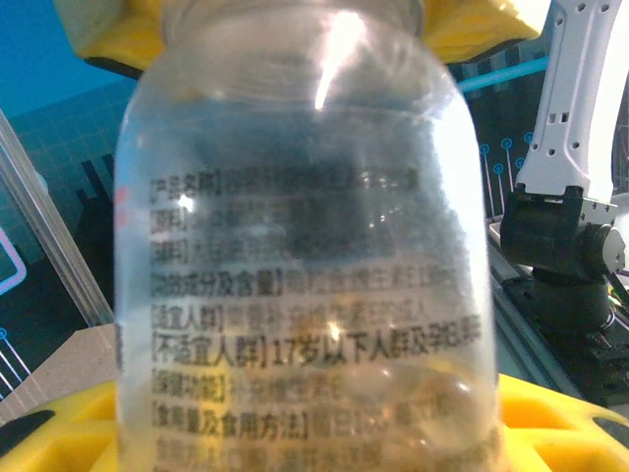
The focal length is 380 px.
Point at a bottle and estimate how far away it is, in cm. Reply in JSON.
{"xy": [305, 246], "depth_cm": 4.7}
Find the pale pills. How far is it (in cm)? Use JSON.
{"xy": [433, 393], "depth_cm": 4.7}
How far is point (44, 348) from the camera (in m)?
0.682
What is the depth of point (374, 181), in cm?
4.9
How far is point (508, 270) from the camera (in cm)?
51.6
